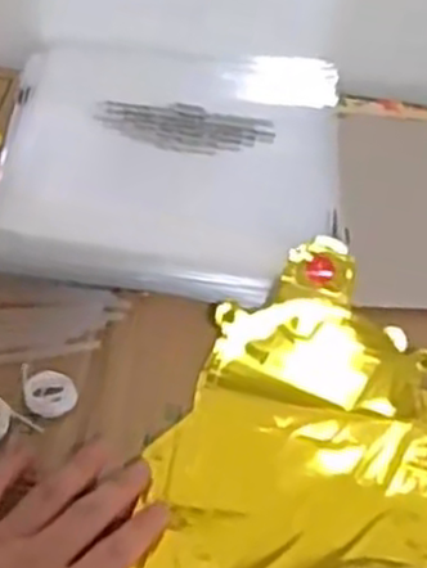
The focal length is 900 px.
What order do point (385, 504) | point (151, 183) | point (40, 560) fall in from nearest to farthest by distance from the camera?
1. point (40, 560)
2. point (385, 504)
3. point (151, 183)

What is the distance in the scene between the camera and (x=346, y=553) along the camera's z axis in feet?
1.547

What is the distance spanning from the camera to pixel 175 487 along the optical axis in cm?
48.2

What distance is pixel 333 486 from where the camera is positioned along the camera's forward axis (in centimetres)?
49.5

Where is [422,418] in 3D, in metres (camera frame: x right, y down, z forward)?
(0.113, 0.071, 0.524)

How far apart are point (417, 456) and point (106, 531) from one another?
0.172 meters

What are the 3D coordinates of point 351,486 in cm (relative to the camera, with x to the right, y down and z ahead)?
(7.0, 10.3, 49.6)

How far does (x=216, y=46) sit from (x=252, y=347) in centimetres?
26.4

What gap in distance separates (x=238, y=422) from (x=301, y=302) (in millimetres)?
76

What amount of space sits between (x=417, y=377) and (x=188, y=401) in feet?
0.419

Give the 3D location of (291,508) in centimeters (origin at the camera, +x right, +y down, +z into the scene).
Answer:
(3.8, 11.2, 48.5)

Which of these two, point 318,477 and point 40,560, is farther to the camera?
point 318,477

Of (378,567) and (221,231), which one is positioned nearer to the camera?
(378,567)

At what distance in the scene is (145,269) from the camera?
0.559 m

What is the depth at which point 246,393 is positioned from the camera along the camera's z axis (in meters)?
0.524

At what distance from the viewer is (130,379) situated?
0.517 metres

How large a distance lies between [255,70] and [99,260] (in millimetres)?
221

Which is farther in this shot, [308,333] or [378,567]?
[308,333]

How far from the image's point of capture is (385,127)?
26.56 inches

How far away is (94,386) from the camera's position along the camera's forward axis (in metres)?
0.511

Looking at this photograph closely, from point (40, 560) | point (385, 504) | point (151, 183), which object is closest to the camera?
point (40, 560)

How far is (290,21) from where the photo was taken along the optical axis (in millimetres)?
664

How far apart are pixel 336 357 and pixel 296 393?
0.030m
